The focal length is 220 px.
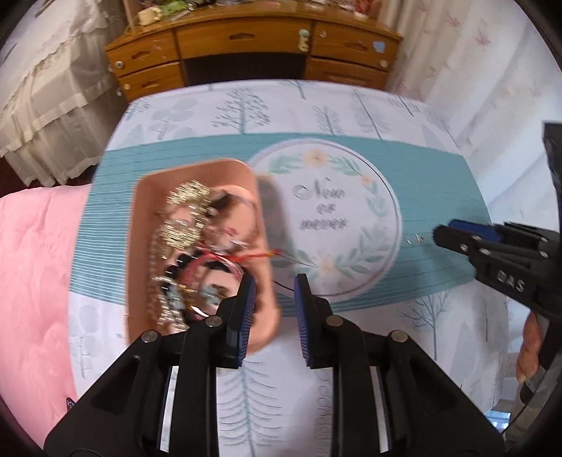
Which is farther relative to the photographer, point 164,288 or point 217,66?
point 217,66

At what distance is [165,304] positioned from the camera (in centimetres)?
16.5

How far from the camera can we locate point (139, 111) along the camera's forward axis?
0.312 meters

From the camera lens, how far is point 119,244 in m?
0.209

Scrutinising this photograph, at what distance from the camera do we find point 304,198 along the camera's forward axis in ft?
0.786

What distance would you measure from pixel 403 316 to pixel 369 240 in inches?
3.72

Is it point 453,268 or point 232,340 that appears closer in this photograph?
point 232,340

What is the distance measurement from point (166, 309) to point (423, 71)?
882mm

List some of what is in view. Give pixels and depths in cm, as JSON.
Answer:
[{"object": "pink tray", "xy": [261, 225], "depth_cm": 17.5}]

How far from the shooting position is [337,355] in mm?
62

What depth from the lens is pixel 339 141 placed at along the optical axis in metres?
0.281

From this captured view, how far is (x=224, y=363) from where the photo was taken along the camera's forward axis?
0.063 m

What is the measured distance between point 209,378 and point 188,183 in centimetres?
20.3

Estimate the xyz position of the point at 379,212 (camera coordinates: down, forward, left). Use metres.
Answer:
(-0.010, 0.236, -0.124)

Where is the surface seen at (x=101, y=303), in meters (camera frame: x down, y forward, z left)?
(0.097, 0.178, 0.205)

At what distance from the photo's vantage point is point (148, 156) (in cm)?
26.4

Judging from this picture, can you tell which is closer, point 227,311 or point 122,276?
point 227,311

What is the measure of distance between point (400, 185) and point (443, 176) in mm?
108
